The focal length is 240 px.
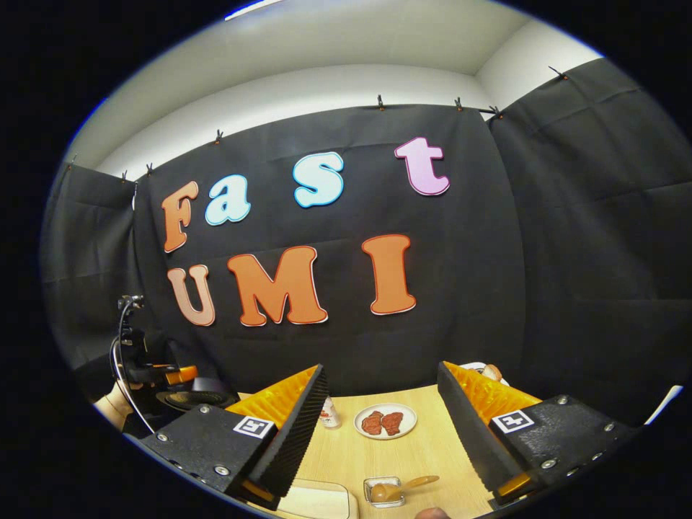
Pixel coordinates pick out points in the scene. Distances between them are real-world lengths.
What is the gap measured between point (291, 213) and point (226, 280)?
1.224 ft

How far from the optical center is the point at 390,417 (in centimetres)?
55.2

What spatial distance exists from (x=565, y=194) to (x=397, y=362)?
2.939 feet

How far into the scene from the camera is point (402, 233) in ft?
2.396

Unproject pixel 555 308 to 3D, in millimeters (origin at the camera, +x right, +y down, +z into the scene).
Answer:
(711, 190, 537)

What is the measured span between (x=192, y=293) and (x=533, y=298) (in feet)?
4.474

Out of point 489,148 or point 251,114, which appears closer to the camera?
point 489,148

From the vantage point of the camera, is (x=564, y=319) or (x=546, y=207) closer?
(x=564, y=319)

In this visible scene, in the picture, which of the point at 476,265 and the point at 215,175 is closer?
the point at 476,265

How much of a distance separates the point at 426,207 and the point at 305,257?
0.438m

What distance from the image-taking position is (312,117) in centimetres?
74.5

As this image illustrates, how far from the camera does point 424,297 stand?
2.383 feet

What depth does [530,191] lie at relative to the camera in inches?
24.62

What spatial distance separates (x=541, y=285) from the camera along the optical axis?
0.608 metres

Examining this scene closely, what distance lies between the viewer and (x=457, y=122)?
0.706m

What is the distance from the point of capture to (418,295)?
2.392ft

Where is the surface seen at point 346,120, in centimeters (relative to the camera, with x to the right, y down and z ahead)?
(-2.0, -60.5, 74.1)

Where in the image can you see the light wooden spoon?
(395,491)
